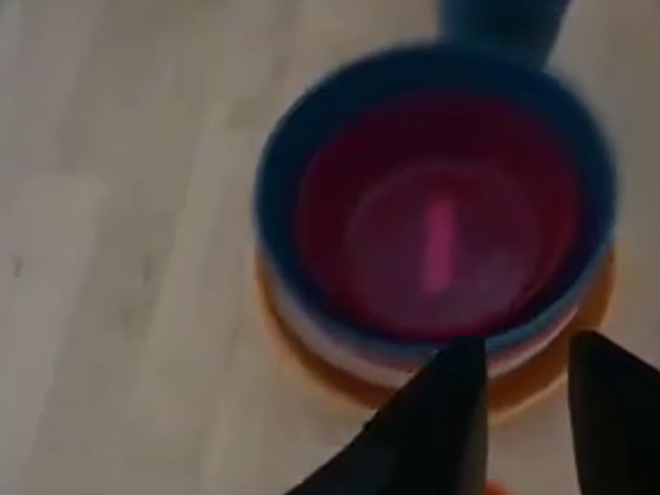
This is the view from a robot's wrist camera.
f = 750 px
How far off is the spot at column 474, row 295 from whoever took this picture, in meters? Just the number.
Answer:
0.340
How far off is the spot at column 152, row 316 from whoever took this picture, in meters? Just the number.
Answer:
0.413
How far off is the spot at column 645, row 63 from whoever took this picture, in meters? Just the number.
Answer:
0.444
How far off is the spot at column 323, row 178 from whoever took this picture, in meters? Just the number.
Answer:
0.346
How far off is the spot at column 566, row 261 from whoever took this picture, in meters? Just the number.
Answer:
0.307
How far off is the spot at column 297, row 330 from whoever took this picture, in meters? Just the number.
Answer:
0.305
